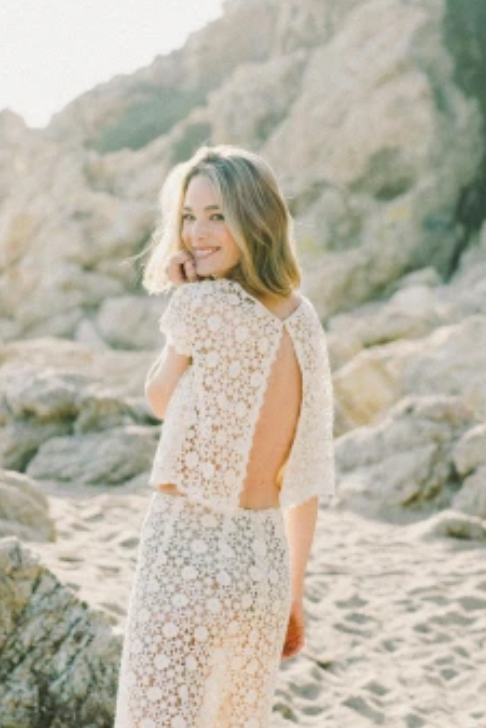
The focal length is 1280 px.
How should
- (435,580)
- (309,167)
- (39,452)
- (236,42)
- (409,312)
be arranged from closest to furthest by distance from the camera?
(435,580), (39,452), (409,312), (309,167), (236,42)

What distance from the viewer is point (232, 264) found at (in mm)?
3148

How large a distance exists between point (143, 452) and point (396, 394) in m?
7.09

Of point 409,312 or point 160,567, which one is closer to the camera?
point 160,567

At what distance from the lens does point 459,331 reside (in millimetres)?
19365

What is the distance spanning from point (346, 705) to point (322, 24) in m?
34.3

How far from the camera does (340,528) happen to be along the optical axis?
11.5 metres

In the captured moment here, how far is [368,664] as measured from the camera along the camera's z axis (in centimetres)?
769

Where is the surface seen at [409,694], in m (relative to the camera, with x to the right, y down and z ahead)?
(0.93, 1.86, 7.21)

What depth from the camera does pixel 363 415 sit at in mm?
18149

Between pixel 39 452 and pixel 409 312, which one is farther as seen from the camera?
pixel 409 312

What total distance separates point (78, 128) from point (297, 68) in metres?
9.29

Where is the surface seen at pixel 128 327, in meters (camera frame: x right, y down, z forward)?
(-2.99, -0.97, 33.38)

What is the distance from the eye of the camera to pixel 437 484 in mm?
12428

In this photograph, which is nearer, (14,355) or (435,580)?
(435,580)

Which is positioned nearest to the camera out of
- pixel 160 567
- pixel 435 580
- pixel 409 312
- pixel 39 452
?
pixel 160 567

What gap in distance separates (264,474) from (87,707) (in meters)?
2.35

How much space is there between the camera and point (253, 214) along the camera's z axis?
10.1 ft

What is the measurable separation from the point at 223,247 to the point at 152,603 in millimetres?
873

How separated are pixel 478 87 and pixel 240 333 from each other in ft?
113

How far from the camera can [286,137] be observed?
35.8 meters

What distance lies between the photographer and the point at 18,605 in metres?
5.31

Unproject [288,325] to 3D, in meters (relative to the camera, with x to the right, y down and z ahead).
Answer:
(0.11, -0.10, 3.20)
